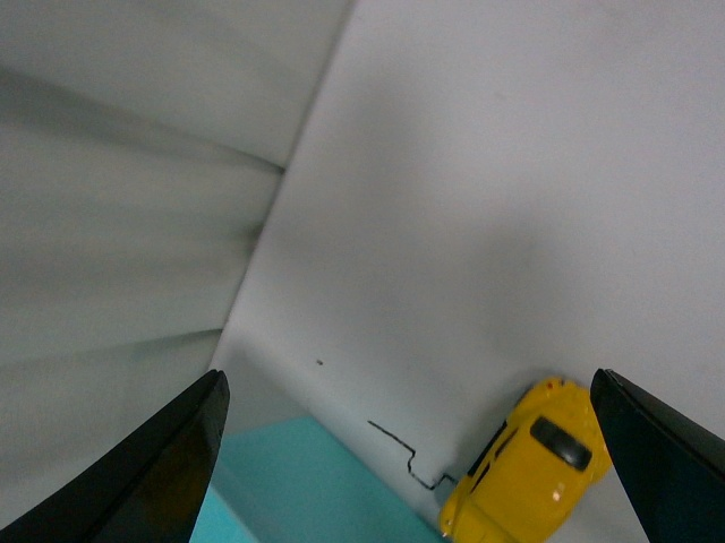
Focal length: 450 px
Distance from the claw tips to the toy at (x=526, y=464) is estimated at thirteen centimetres.
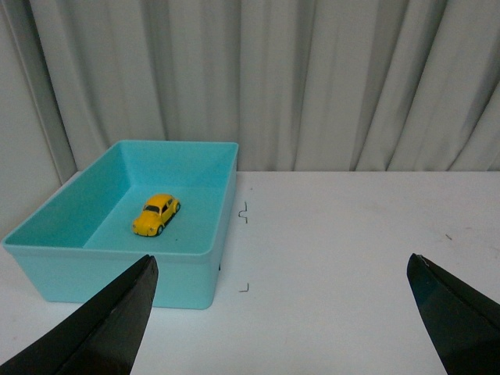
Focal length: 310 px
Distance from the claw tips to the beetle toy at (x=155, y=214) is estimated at forty-three centimetres.
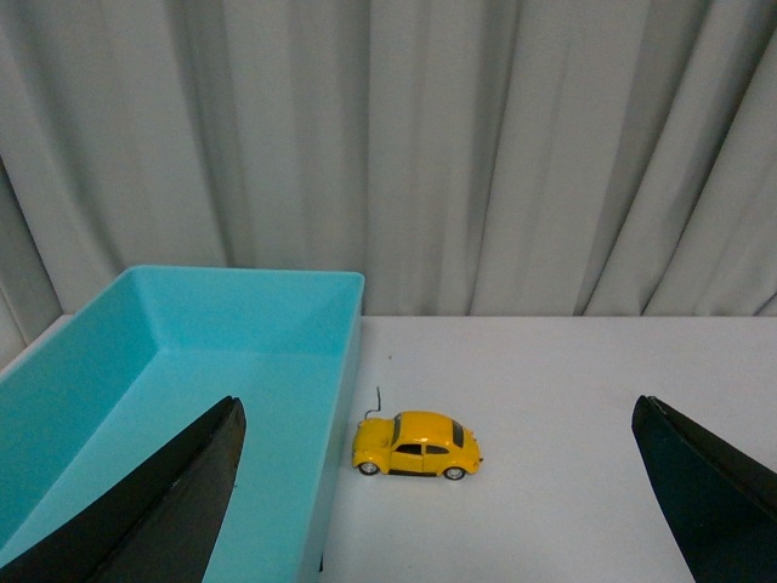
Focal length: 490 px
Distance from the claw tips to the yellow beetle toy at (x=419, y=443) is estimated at twenty-nine centimetres.
